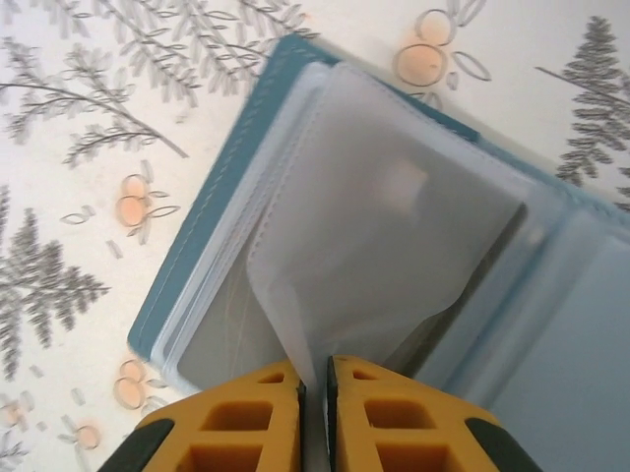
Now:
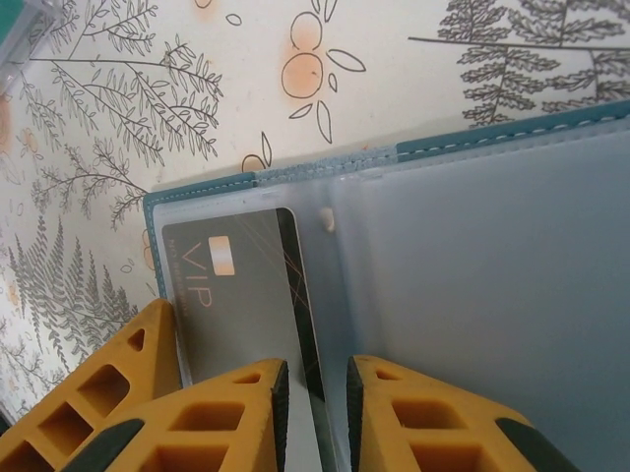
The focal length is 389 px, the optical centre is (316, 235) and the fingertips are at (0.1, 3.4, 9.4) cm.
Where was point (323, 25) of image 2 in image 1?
[455, 27]
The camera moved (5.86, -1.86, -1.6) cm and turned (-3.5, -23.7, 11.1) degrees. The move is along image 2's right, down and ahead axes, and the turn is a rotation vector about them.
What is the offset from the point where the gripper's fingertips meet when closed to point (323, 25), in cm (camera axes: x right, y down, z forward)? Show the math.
Match in image 1: (455, 27)
Lens distortion: small
With the camera's turn undone = (455, 27) rotated by (3.5, 23.7, -11.1) degrees = (627, -116)
Shift in x = 627 - 323 = 304 px
Pixels from centre = 627 - 316 = 311 px
Depth = (focal length * move right - pixels from centre * move ahead) / shift = (389 * 5.86 - 311 * (-1.6)) / 304 = (2279.54 - (-497.6)) / 304 = 2777.14 / 304 = 9.1 cm
Right of the camera = (x - centre x) * depth / focal length = (323 - 316) * 9.1 / 389 = 0.2 cm
Down from the camera = (y - centre y) * depth / focal length = (25 - 235) * 9.1 / 389 = -4.9 cm
Offset = (right, down, depth) - fingertips = (0.2, -4.9, 9.1) - (0.1, 3.4, 9.4) = (0.1, -8.3, -0.3) cm
Between the fingers? no
